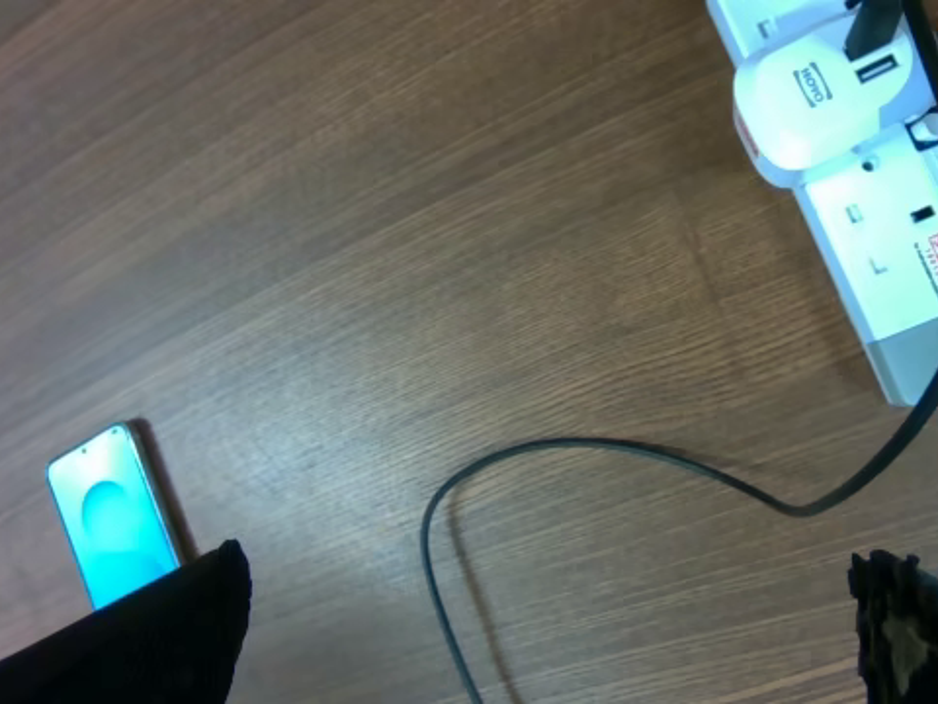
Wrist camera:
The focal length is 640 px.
Along the gripper's pointing direction, the phone lies ahead of the fingertips by 20.8 cm.
The left/right gap between the gripper fingers and the phone measures 24.8 cm left.
